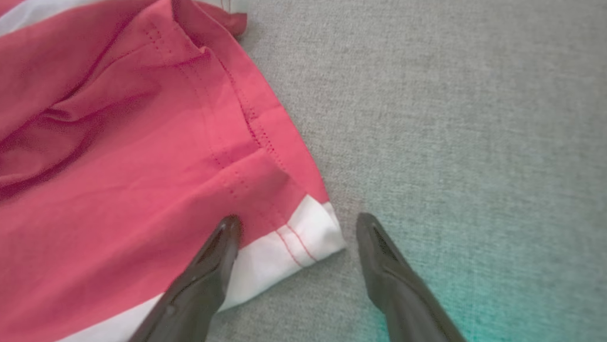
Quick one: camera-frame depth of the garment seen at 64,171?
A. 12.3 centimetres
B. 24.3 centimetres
A.
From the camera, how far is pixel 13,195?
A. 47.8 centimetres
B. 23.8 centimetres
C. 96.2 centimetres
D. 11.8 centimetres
D.
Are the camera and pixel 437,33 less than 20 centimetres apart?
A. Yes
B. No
A.
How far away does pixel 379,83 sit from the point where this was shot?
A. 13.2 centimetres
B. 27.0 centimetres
A.
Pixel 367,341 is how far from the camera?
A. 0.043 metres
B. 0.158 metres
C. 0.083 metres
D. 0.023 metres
C.
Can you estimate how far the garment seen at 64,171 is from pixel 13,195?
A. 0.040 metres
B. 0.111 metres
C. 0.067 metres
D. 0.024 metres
D.
